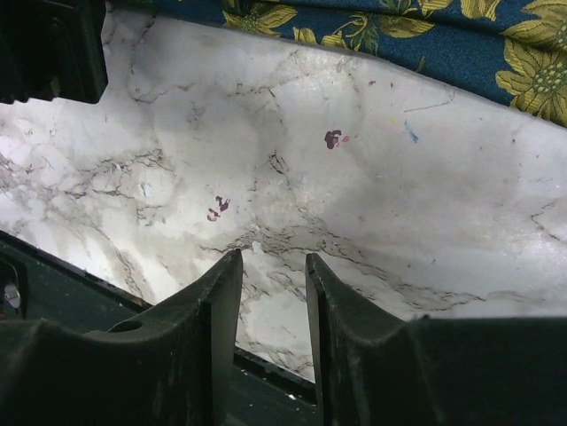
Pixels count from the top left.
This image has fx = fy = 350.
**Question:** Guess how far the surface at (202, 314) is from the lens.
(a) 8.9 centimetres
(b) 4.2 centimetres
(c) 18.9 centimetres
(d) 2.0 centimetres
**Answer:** (a)

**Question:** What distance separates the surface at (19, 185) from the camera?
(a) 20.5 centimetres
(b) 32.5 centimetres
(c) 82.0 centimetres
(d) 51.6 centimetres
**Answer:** (b)

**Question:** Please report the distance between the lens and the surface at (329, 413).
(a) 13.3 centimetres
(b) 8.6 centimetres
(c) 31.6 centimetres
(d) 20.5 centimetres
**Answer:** (b)

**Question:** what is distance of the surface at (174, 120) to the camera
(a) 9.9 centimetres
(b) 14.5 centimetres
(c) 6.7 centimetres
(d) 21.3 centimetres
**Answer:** (d)

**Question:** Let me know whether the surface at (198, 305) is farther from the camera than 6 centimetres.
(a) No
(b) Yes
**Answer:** (b)

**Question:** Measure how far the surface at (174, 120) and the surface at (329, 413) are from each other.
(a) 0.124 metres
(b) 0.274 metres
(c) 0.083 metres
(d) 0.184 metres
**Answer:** (d)

